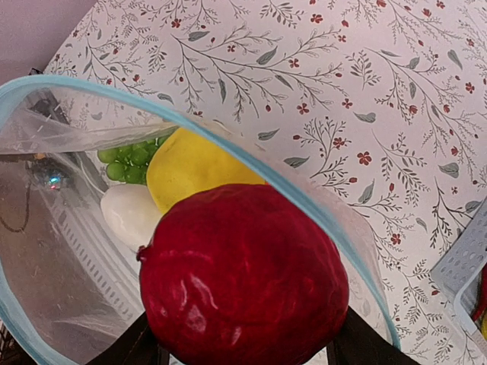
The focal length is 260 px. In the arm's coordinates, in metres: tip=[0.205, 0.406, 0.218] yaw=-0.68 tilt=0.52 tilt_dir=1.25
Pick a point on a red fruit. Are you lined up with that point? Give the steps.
Red fruit: pixel (244, 284)
Going straight down, the gripper lands at: (247, 313)
Gap right in the image ≈ 0.006 m
Gap up in the image ≈ 0.026 m
Image right, in the arm's axes = (cos(yaw), sin(yaw)) = (cos(-0.68), sin(-0.68)) = (0.778, -0.629)
Image up, in the arm's axes = (-sin(yaw), cos(yaw)) = (0.629, 0.778)
Move = gap right · image right + gap up · image up = 0.006 · (0.778, -0.629) + 0.026 · (0.629, 0.778) = (0.021, 0.016) m
Goal = tip + move = (0.205, 0.406) + (0.021, 0.016) = (0.226, 0.422) m
Length of the move = √(0.021² + 0.016²) = 0.026 m
Lined up (within 0.02 m)? 0.026 ≥ 0.02, so no
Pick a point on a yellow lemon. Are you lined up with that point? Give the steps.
Yellow lemon: pixel (188, 166)
Going straight down, the gripper lands at: (247, 313)
Gap right in the image ≈ -0.038 m
Gap up in the image ≈ 0.063 m
Image right, in the arm's axes = (cos(yaw), sin(yaw)) = (cos(-0.68), sin(-0.68)) = (0.778, -0.629)
Image up, in the arm's axes = (-sin(yaw), cos(yaw)) = (0.629, 0.778)
Move = gap right · image right + gap up · image up = -0.038 · (0.778, -0.629) + 0.063 · (0.629, 0.778) = (0.010, 0.073) m
Goal = tip + move = (0.205, 0.406) + (0.010, 0.073) = (0.215, 0.479) m
Length of the move = √(0.010² + 0.073²) = 0.074 m
Lined up (within 0.02 m)? 0.074 ≥ 0.02, so no
